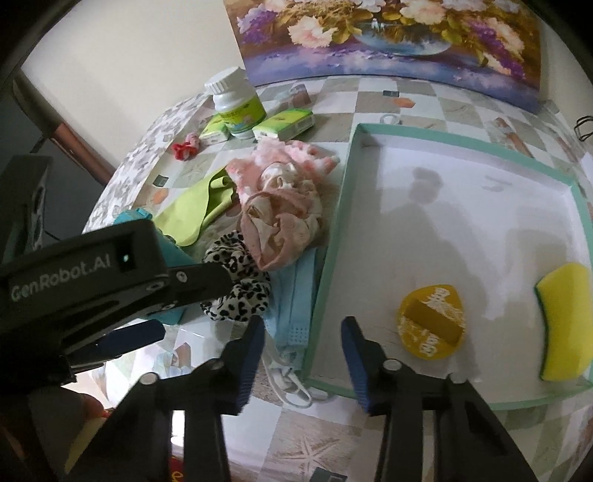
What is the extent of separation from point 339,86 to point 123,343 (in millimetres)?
432

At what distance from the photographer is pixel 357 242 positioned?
17.9 cm

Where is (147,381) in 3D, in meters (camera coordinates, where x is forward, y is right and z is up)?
(0.063, -0.058, -0.046)

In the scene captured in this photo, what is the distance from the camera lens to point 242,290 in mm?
139

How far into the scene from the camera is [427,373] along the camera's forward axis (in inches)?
5.03

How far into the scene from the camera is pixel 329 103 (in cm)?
27.3

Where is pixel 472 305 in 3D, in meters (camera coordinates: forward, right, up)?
(0.134, 0.130, -0.033)

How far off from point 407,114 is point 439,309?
248mm

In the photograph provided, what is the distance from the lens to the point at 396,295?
0.508 feet

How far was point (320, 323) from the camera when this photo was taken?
14.9 centimetres

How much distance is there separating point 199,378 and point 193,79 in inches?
28.65

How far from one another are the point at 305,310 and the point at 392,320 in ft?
0.207

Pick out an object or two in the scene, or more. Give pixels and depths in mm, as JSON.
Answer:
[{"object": "tray", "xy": [333, 237], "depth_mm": 156}]

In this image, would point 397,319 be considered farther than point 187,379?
Yes

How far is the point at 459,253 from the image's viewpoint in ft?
0.494

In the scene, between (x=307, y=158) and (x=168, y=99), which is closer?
(x=307, y=158)

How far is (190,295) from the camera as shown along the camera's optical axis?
0.303 ft
